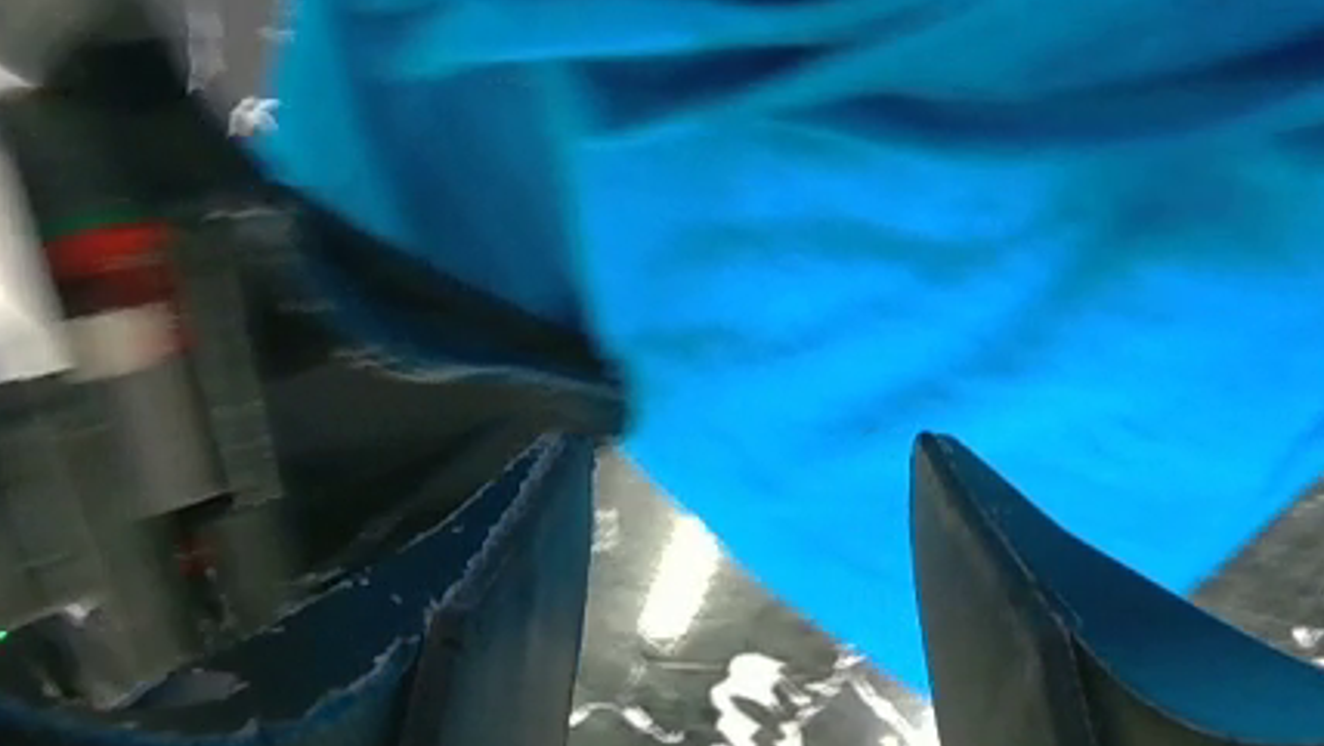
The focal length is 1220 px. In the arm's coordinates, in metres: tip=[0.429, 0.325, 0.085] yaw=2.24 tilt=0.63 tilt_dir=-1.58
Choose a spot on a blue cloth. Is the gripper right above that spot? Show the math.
Blue cloth: at (1053, 4)
Where the gripper would land: (911, 288)
Gap right in the image ≈ 0.021 m
Gap up in the image ≈ 0.049 m
Image right, in the arm's axes = (cos(yaw), sin(yaw)) = (cos(2.24), sin(2.24)) = (-0.620, 0.784)
Image up, in the arm's axes = (-sin(yaw), cos(yaw)) = (-0.784, -0.620)
Move = gap right · image right + gap up · image up = 0.021 · (-0.620, 0.784) + 0.049 · (-0.784, -0.620) = (-0.051, -0.014) m
New position = tip + move = (0.429, 0.325) + (-0.051, -0.014) = (0.378, 0.311) m
Length of the move = √((-0.051)² + (-0.014)²) = 0.053 m
Lined up (within 0.02 m)? 0.053 ≥ 0.02, so no
